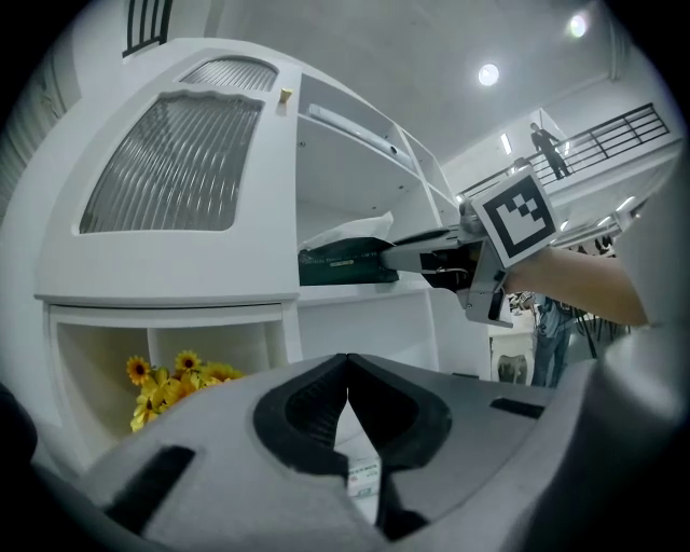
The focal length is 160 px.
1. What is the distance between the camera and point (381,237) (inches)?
8.6 inches
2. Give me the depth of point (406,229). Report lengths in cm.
48.6 centimeters
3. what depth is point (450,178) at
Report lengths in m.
3.915 meters
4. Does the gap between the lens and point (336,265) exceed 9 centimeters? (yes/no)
yes
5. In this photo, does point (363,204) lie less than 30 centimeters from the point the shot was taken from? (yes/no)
no
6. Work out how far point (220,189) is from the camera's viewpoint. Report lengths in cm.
12.5 centimeters
